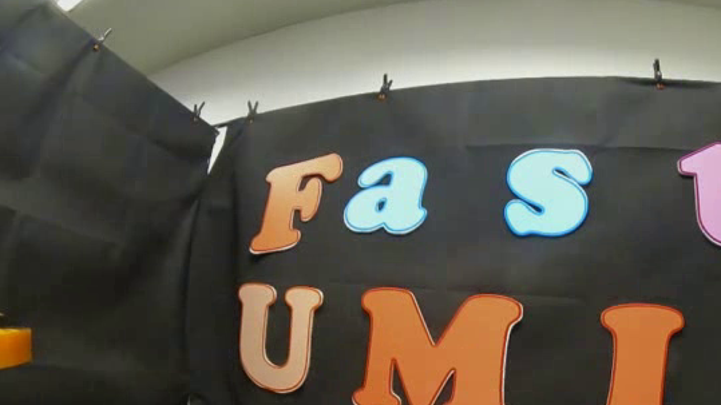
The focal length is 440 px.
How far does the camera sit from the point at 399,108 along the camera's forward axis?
1.178m

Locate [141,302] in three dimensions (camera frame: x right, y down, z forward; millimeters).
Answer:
(-651, 271, 1079)

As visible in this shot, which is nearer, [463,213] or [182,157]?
[463,213]

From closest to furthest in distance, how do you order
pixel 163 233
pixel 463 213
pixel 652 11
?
1. pixel 463 213
2. pixel 163 233
3. pixel 652 11

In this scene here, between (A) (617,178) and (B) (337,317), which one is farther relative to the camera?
(B) (337,317)

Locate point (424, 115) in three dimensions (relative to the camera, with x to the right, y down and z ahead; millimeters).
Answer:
(159, -267, 1119)

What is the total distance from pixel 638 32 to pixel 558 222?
4.386ft

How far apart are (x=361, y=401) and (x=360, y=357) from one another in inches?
4.20

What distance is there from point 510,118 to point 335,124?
522 mm

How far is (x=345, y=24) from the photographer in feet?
6.750

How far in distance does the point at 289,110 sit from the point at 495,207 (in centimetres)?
87.3

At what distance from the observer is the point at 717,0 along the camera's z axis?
134.2cm

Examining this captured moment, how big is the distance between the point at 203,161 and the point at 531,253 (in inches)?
46.52

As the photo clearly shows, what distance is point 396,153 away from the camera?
3.570 feet

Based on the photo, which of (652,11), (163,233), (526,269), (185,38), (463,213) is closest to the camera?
(526,269)

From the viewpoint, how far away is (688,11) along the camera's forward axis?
4.597 feet

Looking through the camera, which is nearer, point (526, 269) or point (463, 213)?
point (526, 269)

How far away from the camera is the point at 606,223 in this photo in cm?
72.4

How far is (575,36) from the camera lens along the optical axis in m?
1.524

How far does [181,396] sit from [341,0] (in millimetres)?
2014

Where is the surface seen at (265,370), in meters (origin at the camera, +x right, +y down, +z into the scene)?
(-0.255, 0.441, 0.950)

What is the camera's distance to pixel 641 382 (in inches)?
21.38

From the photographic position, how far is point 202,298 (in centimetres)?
116.1
